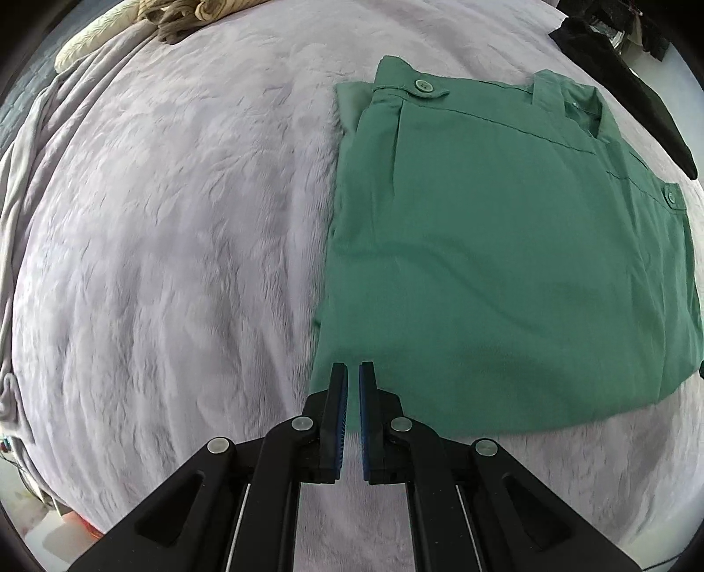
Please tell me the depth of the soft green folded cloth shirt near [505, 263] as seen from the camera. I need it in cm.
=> 15.3 centimeters
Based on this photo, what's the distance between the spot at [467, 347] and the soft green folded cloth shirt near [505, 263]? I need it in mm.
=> 61 millimeters
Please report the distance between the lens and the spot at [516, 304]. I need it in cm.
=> 15.1 centimeters
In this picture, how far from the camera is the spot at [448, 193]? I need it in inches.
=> 6.3 inches
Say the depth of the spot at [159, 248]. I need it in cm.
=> 17.4 centimeters
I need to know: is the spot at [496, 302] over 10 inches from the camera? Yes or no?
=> No
